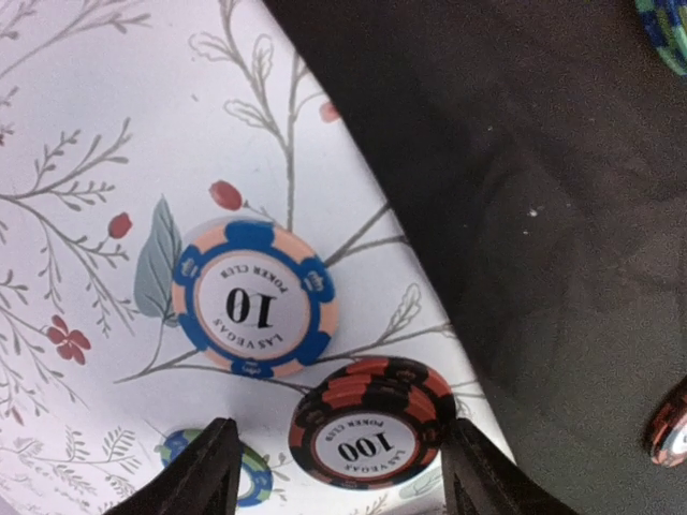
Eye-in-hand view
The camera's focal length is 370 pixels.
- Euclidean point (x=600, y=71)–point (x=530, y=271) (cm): 5.0
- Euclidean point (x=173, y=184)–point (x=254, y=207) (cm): 2.0
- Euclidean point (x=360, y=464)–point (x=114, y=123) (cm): 10.9
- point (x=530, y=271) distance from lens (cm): 7.5
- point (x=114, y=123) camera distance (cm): 7.2
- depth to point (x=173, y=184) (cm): 7.6
